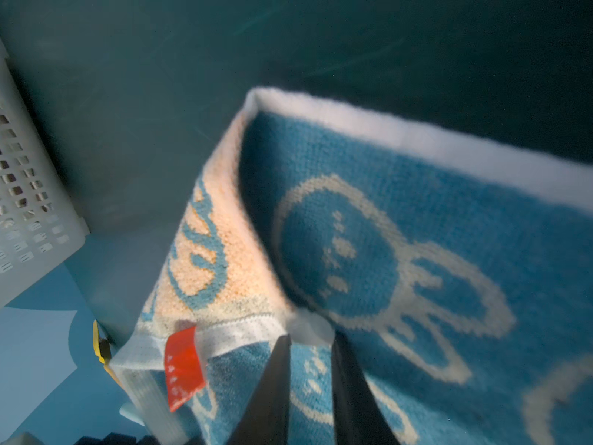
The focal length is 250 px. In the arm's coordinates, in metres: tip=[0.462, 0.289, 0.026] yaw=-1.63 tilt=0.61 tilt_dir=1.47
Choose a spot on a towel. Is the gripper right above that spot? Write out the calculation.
Towel: at (473, 252)
Going straight down, the gripper lands at: (304, 349)
Offset right in the picture ≈ 0.041 m
Offset up in the picture ≈ 0.055 m
Picture right, in the arm's axes = (cos(yaw), sin(yaw)) = (cos(-1.63), sin(-1.63)) = (-0.059, -0.998)
Picture up, in the arm's axes = (-sin(yaw), cos(yaw)) = (0.998, -0.059)
Move = offset right × picture right + offset up × picture up = 0.041 × (-0.059, -0.998) + 0.055 × (0.998, -0.059) = (0.052, -0.044) m
Goal = tip + move = (0.462, 0.289) + (0.052, -0.044) = (0.514, 0.245) m
Length of the move = √(0.052² + (-0.044)²) = 0.068 m
Lined up (within 0.02 m)? 0.068 ≥ 0.02, so no
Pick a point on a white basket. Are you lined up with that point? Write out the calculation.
White basket: at (14, 223)
Going straight down, the gripper lands at: (304, 349)
Offset right in the picture ≈ -0.265 m
Offset up in the picture ≈ -0.015 m (measured parallel to the ground, though from here the point appears above the landing spot)
Picture right, in the arm's axes = (cos(yaw), sin(yaw)) = (cos(-1.63), sin(-1.63)) = (-0.059, -0.998)
Picture up, in the arm's axes = (-sin(yaw), cos(yaw)) = (0.998, -0.059)
Move = offset right × picture right + offset up × picture up = -0.265 × (-0.059, -0.998) + (-0.015) × (0.998, -0.059) = (0.001, 0.265) m
Goal = tip + move = (0.462, 0.289) + (0.001, 0.265) = (0.463, 0.554) m
Length of the move = √(0.001² + 0.265²) = 0.265 m
Lined up (within 0.02 m)? 0.265 ≥ 0.02, so no
